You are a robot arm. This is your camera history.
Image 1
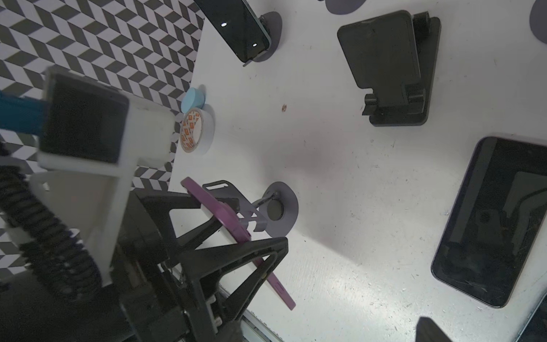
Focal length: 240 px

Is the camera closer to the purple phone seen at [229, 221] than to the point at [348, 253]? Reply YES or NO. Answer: YES
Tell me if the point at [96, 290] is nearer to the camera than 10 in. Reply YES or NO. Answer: YES
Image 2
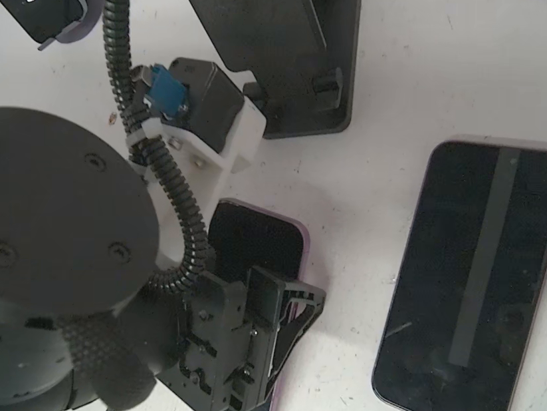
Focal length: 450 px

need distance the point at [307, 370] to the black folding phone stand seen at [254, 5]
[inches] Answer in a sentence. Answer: The distance from the point at [307, 370] to the black folding phone stand seen at [254, 5] is 8.0 in.
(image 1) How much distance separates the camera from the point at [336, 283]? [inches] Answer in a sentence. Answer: The photo places the point at [336, 283] at a depth of 11.8 in.
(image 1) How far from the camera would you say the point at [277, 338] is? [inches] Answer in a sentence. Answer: The photo places the point at [277, 338] at a depth of 14.0 in.
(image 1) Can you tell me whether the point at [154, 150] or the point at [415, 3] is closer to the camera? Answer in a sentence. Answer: Looking at the point at [154, 150] and the point at [415, 3], what sits nearer the lens is the point at [154, 150].
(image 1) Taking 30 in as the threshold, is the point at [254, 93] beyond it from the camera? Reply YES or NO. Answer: NO
